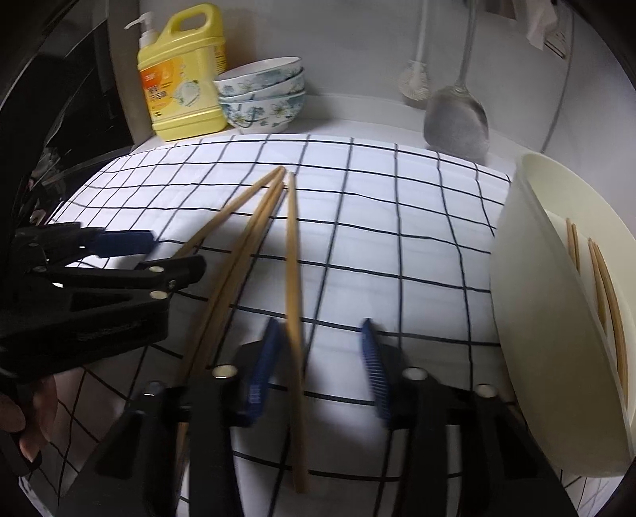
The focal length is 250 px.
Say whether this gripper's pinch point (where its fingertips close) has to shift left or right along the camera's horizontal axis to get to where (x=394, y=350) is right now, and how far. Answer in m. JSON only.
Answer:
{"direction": "right", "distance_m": 0.030}

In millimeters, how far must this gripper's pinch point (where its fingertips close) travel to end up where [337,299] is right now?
25

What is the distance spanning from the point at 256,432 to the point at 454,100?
1.199ft

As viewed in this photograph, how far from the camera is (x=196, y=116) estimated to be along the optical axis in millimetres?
270

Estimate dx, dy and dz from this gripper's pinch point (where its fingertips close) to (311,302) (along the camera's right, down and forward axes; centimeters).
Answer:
(-0.5, -1.9, 0.9)

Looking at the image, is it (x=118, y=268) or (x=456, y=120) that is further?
(x=456, y=120)

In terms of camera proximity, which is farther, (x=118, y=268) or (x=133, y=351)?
(x=118, y=268)

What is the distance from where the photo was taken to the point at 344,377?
11.3cm

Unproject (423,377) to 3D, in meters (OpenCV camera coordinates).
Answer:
(0.036, 0.037, 0.074)

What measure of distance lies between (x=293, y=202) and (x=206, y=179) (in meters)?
0.105

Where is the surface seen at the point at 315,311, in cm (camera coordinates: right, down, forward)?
(-0.2, 2.2, 13.4)

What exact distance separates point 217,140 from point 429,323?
29.7 cm

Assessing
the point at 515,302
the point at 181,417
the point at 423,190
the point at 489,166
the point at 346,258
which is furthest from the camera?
the point at 489,166

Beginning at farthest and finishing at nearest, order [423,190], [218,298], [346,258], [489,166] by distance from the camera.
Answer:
[489,166] > [423,190] > [346,258] > [218,298]

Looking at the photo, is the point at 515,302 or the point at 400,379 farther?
the point at 515,302

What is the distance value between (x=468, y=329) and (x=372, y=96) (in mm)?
346

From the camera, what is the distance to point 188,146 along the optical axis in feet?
0.832

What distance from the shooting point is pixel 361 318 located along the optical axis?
13.2 cm

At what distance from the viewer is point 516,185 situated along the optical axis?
104 mm

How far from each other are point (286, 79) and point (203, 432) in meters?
0.313

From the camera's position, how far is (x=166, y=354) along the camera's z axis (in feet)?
0.375

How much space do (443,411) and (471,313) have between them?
9.8 cm

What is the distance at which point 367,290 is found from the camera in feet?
0.469

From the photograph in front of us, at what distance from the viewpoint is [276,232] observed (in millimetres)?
171

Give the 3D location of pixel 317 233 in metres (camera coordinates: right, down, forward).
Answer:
(-0.002, -0.027, 0.170)

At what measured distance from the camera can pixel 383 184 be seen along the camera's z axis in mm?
208

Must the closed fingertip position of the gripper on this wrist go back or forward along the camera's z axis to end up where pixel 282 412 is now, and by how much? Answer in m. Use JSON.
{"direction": "back", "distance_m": 0.028}
